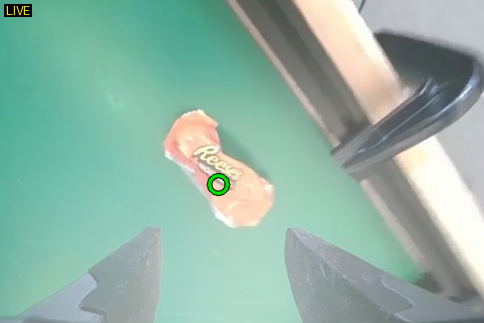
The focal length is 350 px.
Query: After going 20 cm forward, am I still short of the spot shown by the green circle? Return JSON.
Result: {"estimate": false}
